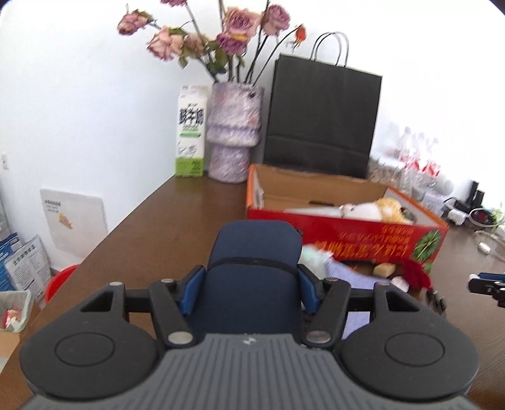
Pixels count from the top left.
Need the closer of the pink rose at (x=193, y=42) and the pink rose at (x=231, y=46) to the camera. The pink rose at (x=231, y=46)
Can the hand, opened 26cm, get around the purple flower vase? Yes
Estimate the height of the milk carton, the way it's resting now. 21.7cm
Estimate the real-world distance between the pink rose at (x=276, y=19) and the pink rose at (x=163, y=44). 22.2cm
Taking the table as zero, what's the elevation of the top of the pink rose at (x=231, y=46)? 32.8cm
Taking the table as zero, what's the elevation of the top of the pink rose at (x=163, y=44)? 34.0cm
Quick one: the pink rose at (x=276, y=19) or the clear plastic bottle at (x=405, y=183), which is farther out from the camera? The clear plastic bottle
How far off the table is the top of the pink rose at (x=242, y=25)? 38.3cm
